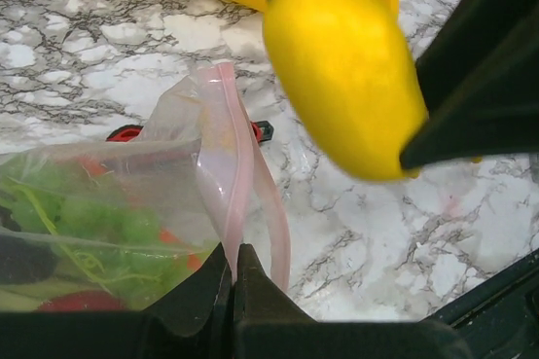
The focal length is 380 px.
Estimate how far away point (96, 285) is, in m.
0.262
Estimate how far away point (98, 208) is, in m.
0.250
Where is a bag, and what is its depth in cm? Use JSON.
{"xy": [72, 227], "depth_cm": 25.7}
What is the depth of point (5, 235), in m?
0.260
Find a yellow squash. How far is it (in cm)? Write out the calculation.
Location: (341, 56)
Opposite edges: (290, 102), (410, 56)
Size in pixels = √((410 − 290)² + (102 − 56)²) = 129 px
Physical size ≈ 5.7 cm
Depth = focal length × physical size / size in pixels = 380 × 5.7 / 129 = 16.8 cm
